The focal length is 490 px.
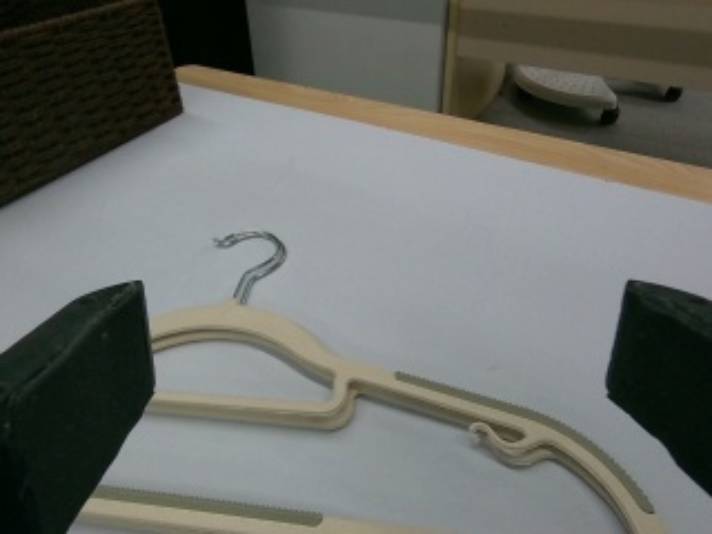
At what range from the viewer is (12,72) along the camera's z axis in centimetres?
37.1

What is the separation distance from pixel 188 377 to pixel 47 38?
322mm

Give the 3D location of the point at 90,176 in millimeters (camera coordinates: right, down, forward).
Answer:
(-244, -83, 431)

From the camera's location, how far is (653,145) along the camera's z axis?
1.619 metres

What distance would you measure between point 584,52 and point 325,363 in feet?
4.404

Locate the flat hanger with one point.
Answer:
(354, 390)

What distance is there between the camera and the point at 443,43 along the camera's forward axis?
1.433m

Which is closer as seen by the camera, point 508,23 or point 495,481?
point 495,481

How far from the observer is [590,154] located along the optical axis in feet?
1.509

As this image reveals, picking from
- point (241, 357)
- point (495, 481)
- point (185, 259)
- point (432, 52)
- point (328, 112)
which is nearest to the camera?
point (495, 481)

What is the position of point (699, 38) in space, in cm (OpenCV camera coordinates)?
(79.0, -52.6, 114.2)

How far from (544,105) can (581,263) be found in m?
1.772

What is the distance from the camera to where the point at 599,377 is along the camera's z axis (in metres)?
0.255

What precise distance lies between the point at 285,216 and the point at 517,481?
0.243m

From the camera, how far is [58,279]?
1.077 feet

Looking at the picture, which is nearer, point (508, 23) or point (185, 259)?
point (185, 259)

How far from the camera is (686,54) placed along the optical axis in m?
1.171

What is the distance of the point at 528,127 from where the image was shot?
1.756 m
